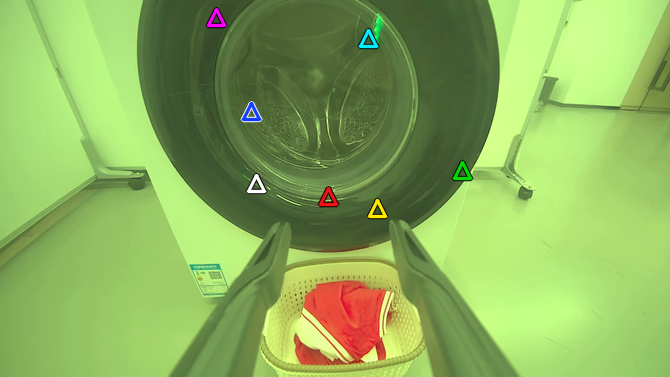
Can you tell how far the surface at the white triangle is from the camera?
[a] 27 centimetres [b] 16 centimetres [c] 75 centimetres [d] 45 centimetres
[d] 45 centimetres
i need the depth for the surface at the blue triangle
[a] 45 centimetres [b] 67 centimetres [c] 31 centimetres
[a] 45 centimetres
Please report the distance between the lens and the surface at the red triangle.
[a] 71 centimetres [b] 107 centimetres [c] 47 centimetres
[c] 47 centimetres
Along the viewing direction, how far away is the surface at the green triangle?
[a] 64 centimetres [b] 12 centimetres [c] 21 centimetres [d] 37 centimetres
[d] 37 centimetres
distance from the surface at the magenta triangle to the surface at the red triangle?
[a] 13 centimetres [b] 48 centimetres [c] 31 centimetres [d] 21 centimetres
[c] 31 centimetres
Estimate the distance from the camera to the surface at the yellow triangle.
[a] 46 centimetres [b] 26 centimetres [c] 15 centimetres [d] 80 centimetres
[a] 46 centimetres
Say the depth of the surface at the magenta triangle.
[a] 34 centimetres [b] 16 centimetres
[a] 34 centimetres
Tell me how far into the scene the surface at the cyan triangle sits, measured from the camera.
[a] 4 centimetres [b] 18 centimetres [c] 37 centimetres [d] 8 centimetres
[c] 37 centimetres
